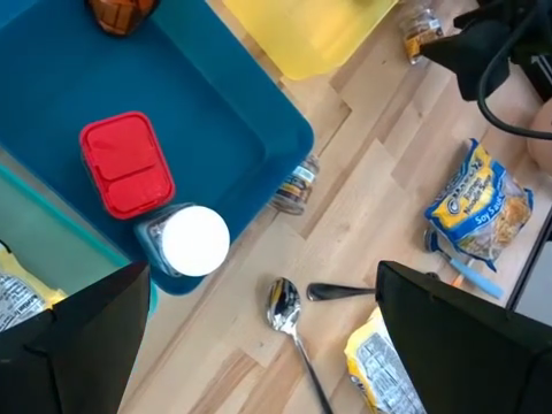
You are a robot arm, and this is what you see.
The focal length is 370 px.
Please indicate whether the red rectangular lidded box at (x=127, y=163) is to the left or right of the robot's gripper in the image.
left

vertically in the picture, does the red rectangular lidded box at (x=127, y=163) go down or up to reach the white-capped jar?
down

If I jog the gripper right, will it be heading toward the white-capped jar? (Y/N)
N

